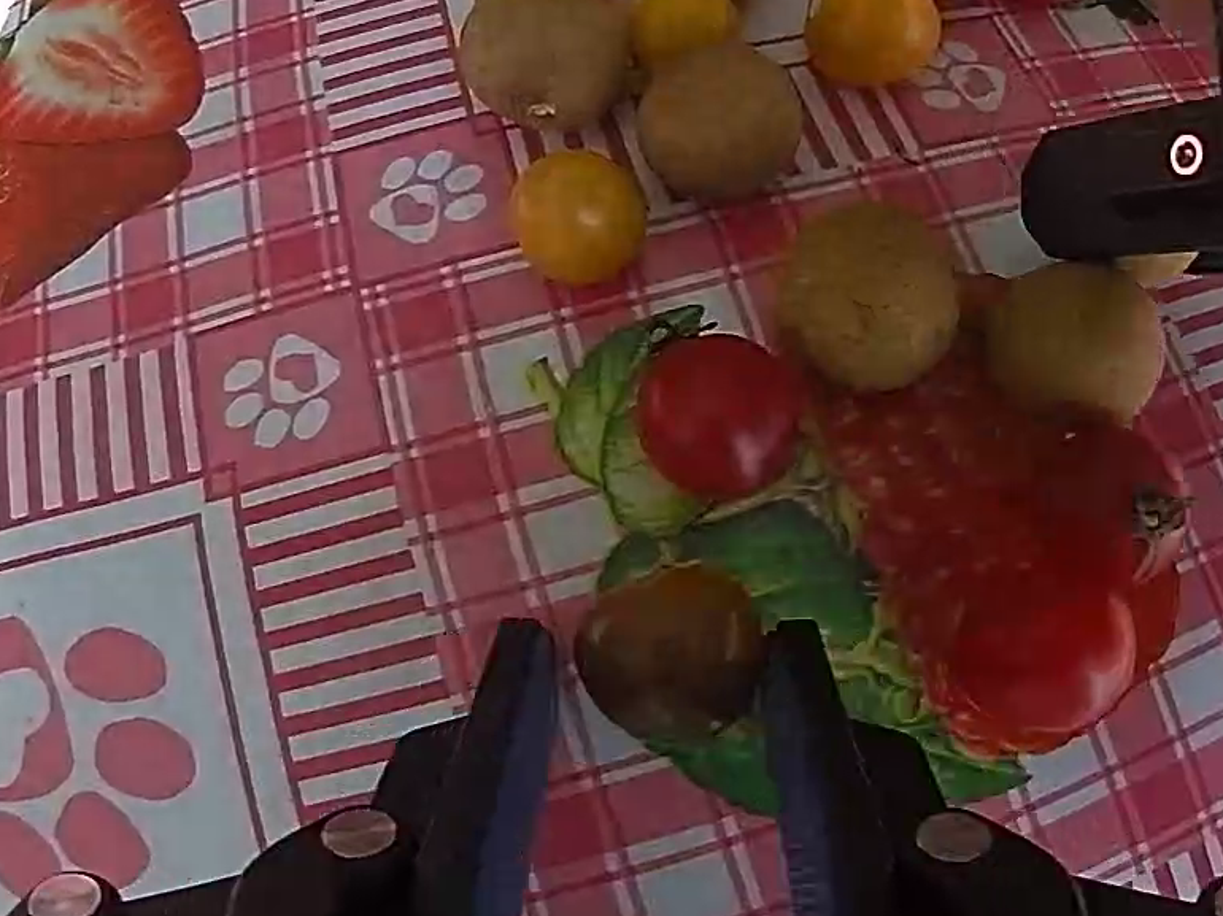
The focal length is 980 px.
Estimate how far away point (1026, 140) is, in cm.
16.3
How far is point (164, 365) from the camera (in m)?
0.143
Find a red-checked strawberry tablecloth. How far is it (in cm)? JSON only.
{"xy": [269, 203], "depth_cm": 15.5}
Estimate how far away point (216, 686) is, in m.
0.124
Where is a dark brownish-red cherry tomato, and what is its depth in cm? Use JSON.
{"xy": [669, 646], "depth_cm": 11.8}
